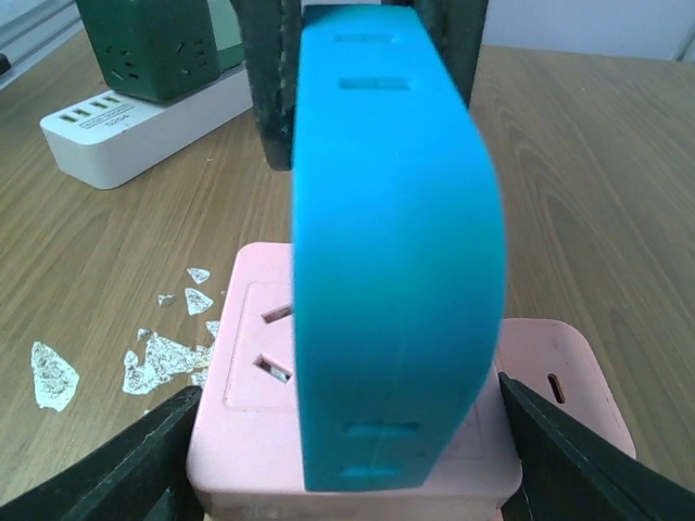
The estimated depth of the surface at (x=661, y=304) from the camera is 224 mm.
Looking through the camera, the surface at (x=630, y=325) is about 213 mm away.
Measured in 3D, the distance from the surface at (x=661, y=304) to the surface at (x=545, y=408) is 198 mm.
